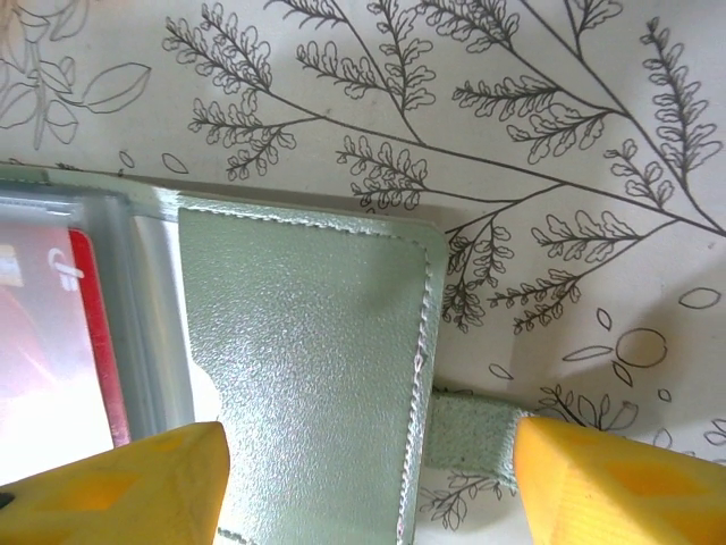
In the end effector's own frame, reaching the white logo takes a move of 7.3 cm left, 2.6 cm up and 2.8 cm forward.
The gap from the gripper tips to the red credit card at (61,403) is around 9.4 cm.
